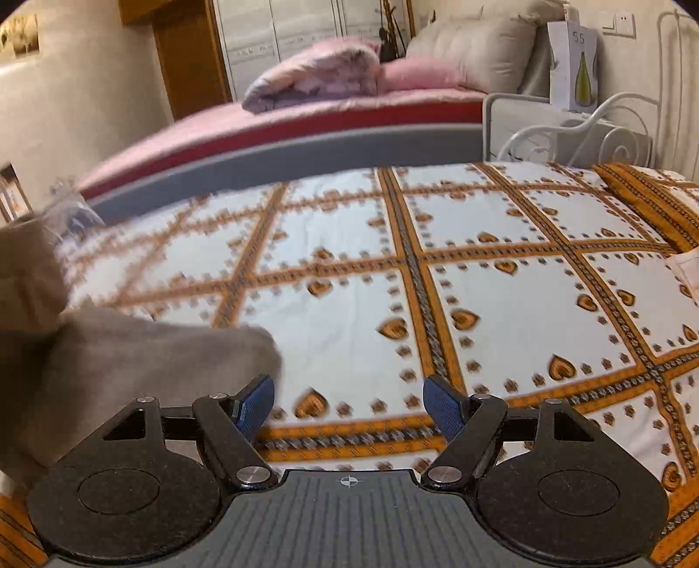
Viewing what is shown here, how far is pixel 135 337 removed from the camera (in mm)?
295

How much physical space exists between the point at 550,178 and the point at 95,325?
779 mm

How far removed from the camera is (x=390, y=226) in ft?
1.367

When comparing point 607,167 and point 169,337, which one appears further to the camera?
point 607,167

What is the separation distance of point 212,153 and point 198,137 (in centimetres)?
10.4

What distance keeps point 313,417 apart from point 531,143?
73.1cm

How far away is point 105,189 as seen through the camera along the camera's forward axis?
111.3 centimetres

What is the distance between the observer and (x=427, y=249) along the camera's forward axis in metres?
0.367

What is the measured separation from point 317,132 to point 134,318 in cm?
97.7

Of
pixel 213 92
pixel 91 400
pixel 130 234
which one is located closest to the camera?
pixel 91 400

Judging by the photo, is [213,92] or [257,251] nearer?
[257,251]

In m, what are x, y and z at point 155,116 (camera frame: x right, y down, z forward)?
(-2.589, -2.489, 3.269)

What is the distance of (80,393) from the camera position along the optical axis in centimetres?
24.6

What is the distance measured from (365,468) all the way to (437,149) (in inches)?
44.20

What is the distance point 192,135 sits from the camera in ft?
3.750

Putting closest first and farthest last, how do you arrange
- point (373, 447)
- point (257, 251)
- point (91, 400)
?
point (373, 447), point (91, 400), point (257, 251)

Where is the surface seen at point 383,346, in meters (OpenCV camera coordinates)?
(0.028, 0.036, 0.269)

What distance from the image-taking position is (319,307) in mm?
315

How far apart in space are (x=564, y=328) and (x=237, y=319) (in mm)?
317

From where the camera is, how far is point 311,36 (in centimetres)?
273.4

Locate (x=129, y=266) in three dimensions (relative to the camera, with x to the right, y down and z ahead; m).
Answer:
(-0.370, -0.060, 0.457)

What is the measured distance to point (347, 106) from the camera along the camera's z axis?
39.76 inches

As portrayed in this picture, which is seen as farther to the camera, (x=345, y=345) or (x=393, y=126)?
(x=393, y=126)
